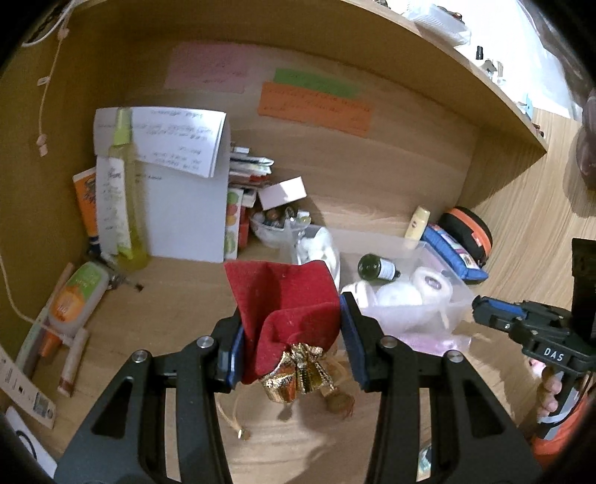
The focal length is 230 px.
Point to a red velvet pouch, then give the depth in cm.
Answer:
[287, 302], 11.4 cm

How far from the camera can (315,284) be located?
128 mm

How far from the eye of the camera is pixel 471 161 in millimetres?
443

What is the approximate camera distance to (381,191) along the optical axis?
46.1 cm

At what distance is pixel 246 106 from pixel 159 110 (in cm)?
18.2

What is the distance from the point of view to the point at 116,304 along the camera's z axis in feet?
0.685

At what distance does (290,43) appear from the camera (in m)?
0.265

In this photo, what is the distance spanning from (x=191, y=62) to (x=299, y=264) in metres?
0.375

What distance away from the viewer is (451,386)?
0.160 ft

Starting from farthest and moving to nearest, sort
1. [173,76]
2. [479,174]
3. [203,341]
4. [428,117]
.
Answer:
[479,174]
[428,117]
[173,76]
[203,341]

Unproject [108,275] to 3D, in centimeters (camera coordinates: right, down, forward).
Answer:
(-25.0, 4.6, 22.5)

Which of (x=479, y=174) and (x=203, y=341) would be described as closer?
(x=203, y=341)

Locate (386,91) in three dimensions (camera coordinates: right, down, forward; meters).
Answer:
(0.171, -0.287, 0.347)

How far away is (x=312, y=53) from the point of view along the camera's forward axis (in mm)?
292

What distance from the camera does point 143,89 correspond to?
0.883ft

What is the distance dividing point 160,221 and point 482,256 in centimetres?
60.1

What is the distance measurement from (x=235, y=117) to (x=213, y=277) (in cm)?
26.5

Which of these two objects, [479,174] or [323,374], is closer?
[323,374]
